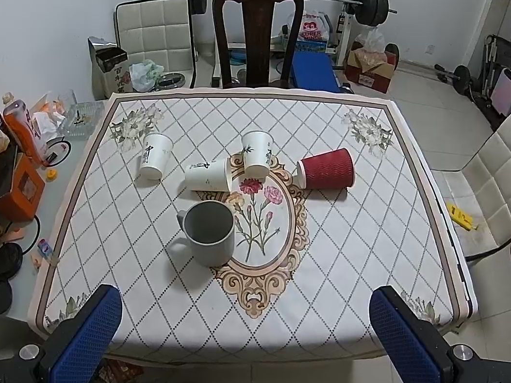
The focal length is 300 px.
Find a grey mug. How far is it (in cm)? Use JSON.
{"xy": [209, 233], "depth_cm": 53.3}
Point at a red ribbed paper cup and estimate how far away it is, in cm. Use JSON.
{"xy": [326, 169], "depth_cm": 60.1}
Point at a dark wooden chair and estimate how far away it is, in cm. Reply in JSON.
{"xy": [257, 33], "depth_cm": 127.8}
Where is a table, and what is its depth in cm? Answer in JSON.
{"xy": [344, 300], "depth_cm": 50.5}
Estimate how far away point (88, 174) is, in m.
0.672
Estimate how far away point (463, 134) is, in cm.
195.2
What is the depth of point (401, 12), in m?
2.018
